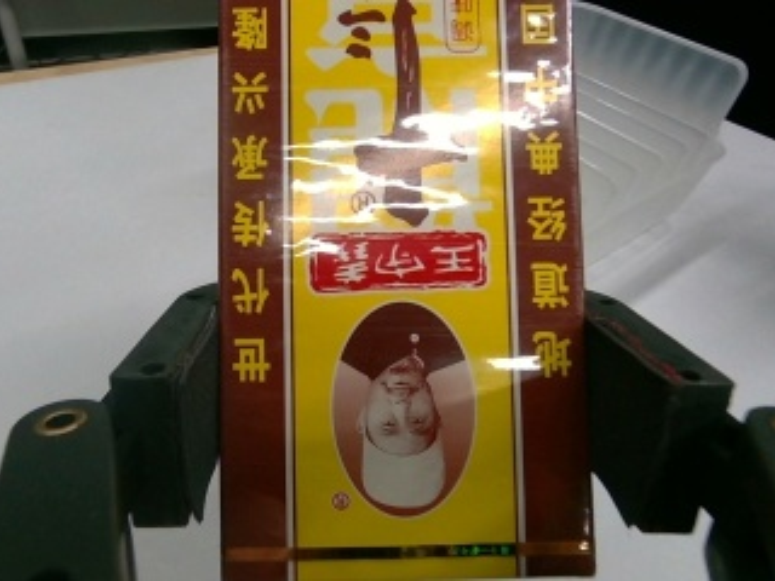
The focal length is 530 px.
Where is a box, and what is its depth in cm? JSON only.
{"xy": [408, 475], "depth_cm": 8.1}
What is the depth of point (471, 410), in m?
0.082
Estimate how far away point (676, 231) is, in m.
0.336
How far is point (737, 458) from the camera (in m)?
0.062
